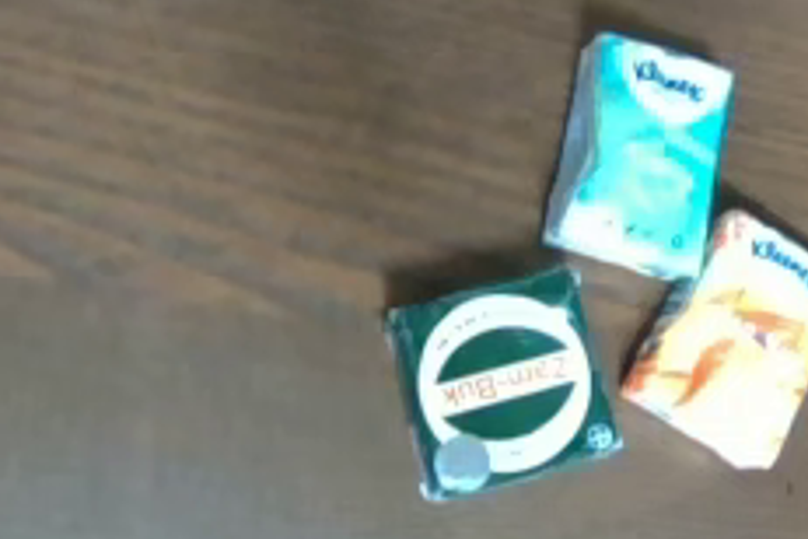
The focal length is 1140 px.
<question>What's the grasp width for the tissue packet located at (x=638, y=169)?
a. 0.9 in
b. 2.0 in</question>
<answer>b</answer>
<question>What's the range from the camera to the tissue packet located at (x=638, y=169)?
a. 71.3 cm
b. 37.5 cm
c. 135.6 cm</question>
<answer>b</answer>
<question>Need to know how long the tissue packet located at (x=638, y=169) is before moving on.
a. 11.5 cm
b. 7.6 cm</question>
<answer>b</answer>
